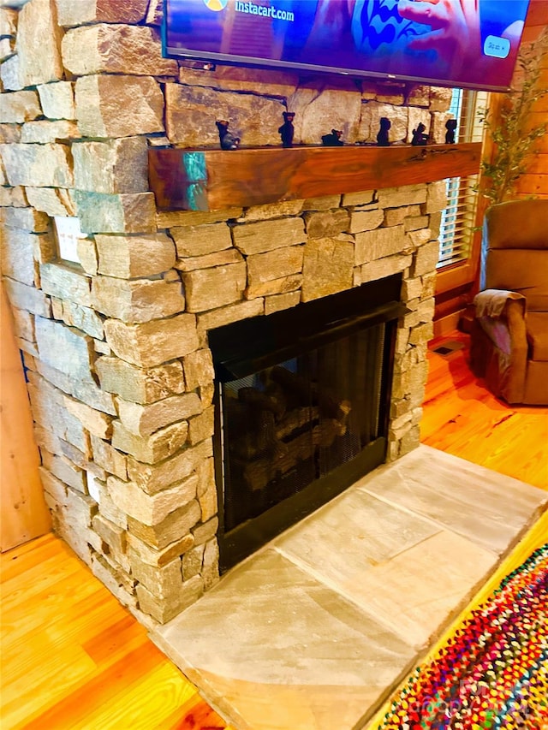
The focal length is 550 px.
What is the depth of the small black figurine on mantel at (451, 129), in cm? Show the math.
Opposite edges: (451, 118), (450, 144)
True size ≈ 10.5 cm
Apparent size = √((451 − 450)² + (144 − 118)²) = 26 px
Distance from the camera = focal length × true size / apparent size = 550 × 10.5 / 26 = 222.1 cm
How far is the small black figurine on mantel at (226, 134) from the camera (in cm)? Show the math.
Opposite edges: (223, 119), (230, 150)
True size ≈ 8.2 cm
Apparent size = √((230 − 223)² + (150 − 119)²) = 32 px
Distance from the camera = focal length × true size / apparent size = 550 × 8.2 / 32 = 140.9 cm
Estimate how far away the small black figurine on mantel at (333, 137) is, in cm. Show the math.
Opposite edges: (321, 141), (343, 141)
True size ≈ 6.9 cm
Apparent size = 343 − 321 = 22 px
Distance from the camera = focal length × true size / apparent size = 550 × 6.9 / 22 = 172.5 cm
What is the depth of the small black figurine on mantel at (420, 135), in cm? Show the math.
Opposite edges: (420, 122), (420, 146)
True size ≈ 8.8 cm
Apparent size = 146 − 122 = 24 px
Distance from the camera = focal length × true size / apparent size = 550 × 8.8 / 24 = 201.7 cm
